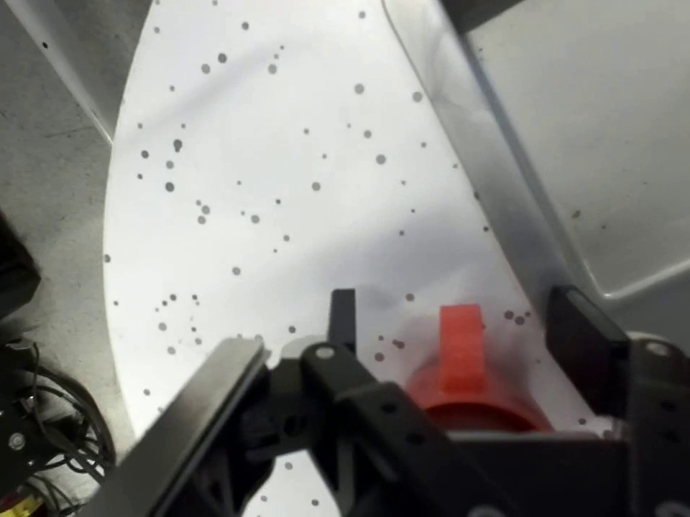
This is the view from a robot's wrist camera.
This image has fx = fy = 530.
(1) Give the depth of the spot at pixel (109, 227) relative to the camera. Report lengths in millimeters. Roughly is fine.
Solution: 195 mm.
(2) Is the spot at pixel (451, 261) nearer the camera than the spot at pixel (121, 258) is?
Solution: Yes.
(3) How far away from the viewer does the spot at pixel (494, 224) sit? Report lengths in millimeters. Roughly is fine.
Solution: 162 mm.
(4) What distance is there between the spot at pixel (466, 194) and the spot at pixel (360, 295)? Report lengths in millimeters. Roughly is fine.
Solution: 49 mm.
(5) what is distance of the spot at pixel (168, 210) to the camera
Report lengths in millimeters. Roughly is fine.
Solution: 188 mm.
